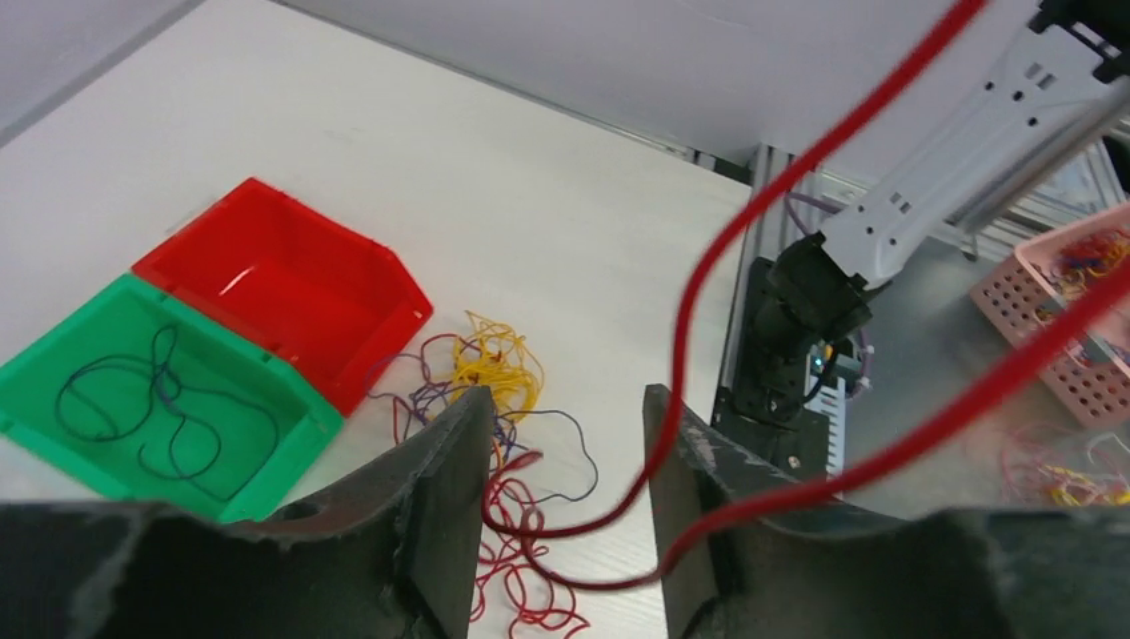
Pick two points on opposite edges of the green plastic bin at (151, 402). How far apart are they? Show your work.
True size ≈ 18.5 cm
Opposite edges: (40, 339), (294, 485)
Size in the image = √((294 − 40)² + (485 − 339)²) = 293 px
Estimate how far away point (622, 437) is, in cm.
51.0
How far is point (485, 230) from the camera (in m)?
0.60
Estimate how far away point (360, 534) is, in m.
0.06
